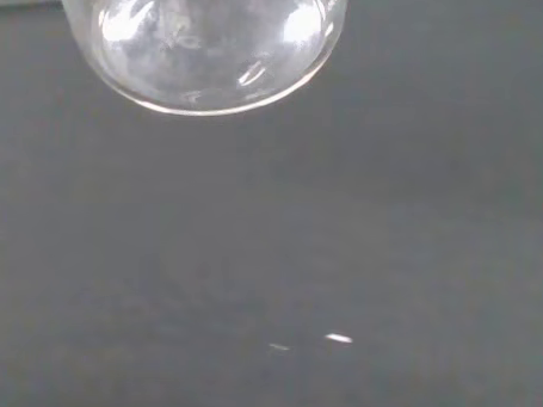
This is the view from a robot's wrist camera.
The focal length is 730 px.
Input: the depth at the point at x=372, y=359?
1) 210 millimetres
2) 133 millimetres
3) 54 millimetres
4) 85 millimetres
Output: 1) 210 millimetres
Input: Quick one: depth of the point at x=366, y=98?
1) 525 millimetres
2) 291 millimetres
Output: 2) 291 millimetres
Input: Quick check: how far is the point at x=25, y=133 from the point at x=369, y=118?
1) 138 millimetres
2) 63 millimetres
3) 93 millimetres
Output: 1) 138 millimetres
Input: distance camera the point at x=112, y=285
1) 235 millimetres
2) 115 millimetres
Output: 1) 235 millimetres
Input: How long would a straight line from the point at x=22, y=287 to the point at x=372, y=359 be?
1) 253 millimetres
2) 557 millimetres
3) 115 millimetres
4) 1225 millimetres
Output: 3) 115 millimetres
